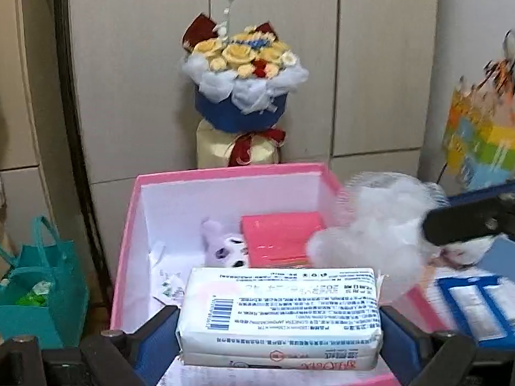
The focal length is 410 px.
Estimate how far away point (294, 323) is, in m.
0.133
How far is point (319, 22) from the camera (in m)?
1.009
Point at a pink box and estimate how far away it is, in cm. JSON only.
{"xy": [169, 205], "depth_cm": 43.5}
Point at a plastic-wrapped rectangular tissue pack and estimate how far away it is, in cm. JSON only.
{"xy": [242, 318], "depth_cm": 13.6}
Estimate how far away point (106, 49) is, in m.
0.875
